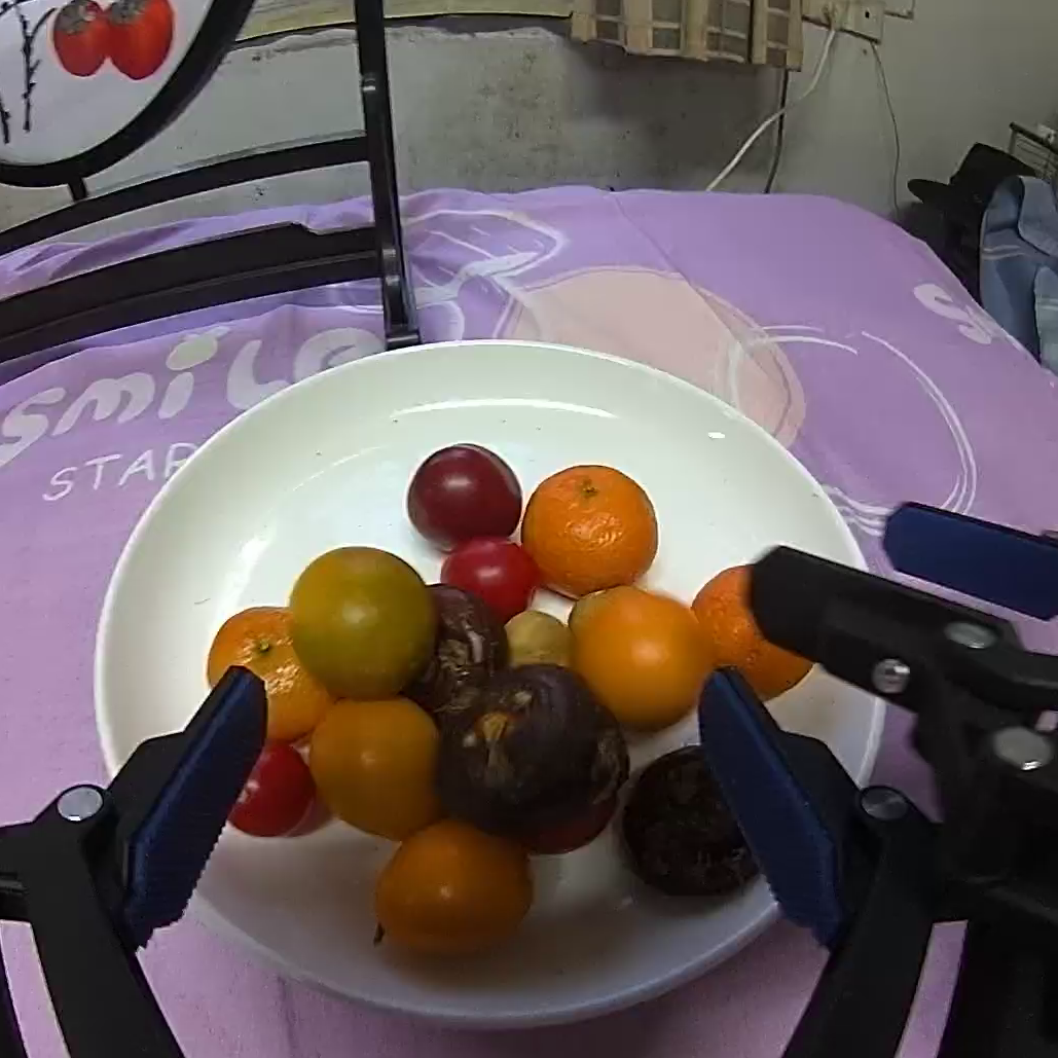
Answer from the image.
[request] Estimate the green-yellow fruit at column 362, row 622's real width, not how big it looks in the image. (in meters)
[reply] 0.036 meters.
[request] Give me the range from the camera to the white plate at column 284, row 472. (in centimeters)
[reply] 24.4 centimeters.
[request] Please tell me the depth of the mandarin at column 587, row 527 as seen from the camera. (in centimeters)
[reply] 19.4 centimeters.
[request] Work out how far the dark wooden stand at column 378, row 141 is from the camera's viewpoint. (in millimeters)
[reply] 264 millimeters.
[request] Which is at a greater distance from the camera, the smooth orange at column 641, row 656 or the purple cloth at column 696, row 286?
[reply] The purple cloth.
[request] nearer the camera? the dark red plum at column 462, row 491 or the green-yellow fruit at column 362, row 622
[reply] The green-yellow fruit.
